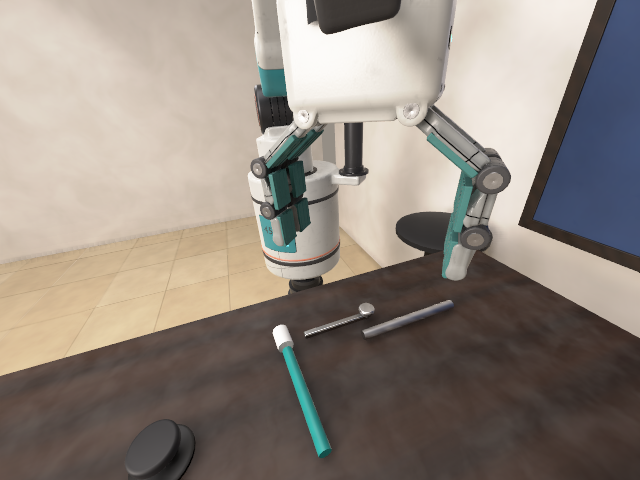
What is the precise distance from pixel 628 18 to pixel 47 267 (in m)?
3.64

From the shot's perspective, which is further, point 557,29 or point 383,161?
point 383,161

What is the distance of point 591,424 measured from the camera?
0.953 ft

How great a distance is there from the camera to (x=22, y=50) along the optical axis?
72.60 inches

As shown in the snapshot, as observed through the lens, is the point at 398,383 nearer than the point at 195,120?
Yes

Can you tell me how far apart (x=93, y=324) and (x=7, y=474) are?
1.73 meters

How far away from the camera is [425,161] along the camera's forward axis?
49.14 inches

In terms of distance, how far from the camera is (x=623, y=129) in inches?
22.36

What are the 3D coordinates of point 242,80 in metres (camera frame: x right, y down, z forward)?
(-0.737, -1.518, 2.372)

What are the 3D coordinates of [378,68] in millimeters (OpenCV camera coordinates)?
(28, -83, 121)

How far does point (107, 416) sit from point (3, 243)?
330.2cm

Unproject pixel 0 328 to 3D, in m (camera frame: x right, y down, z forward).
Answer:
(-2.075, 0.575, 1.619)

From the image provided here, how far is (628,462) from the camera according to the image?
26.0cm

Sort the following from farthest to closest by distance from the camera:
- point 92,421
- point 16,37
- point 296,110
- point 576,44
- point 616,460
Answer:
point 16,37, point 576,44, point 92,421, point 616,460, point 296,110

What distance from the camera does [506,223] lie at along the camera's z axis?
36.56 inches

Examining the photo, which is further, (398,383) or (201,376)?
(201,376)

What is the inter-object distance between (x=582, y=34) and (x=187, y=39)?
102.75 inches

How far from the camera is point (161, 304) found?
172.0cm

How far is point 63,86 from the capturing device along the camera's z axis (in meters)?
2.00

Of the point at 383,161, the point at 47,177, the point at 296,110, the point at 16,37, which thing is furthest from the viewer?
the point at 47,177

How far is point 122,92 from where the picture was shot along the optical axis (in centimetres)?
212.7

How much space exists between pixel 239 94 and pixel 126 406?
2688 millimetres

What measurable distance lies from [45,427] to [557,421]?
64.3 cm
